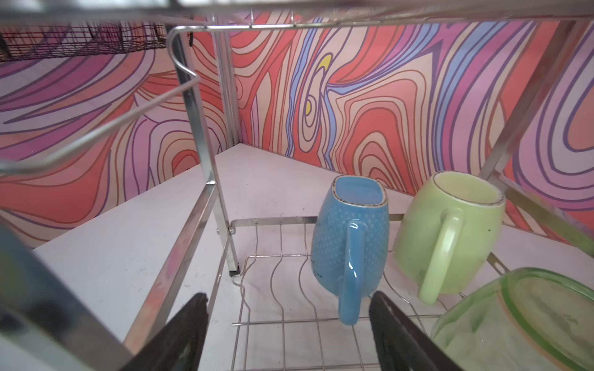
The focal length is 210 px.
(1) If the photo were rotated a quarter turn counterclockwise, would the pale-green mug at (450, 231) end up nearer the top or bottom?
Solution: top
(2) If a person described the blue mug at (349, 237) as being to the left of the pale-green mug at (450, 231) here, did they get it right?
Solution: yes
